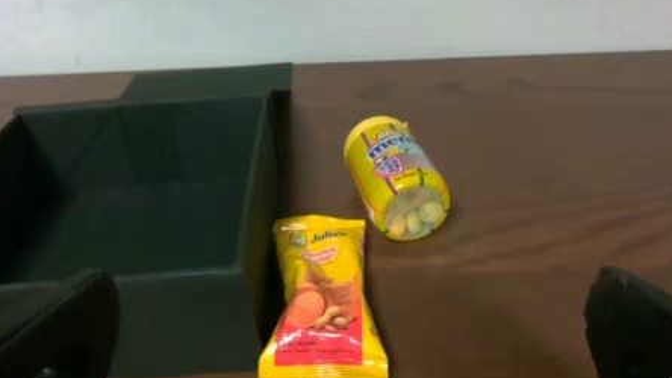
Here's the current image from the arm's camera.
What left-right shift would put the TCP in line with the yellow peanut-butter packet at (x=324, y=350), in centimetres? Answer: 1.1 cm to the left
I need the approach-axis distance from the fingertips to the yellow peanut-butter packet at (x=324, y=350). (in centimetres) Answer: ~10.7 cm
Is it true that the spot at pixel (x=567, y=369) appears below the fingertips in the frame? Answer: yes
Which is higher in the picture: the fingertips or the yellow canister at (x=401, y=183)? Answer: the yellow canister at (x=401, y=183)
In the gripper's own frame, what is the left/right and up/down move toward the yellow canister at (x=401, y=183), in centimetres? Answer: 3.5 cm to the right / 9.1 cm down
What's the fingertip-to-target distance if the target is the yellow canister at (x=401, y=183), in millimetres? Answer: ~220 mm
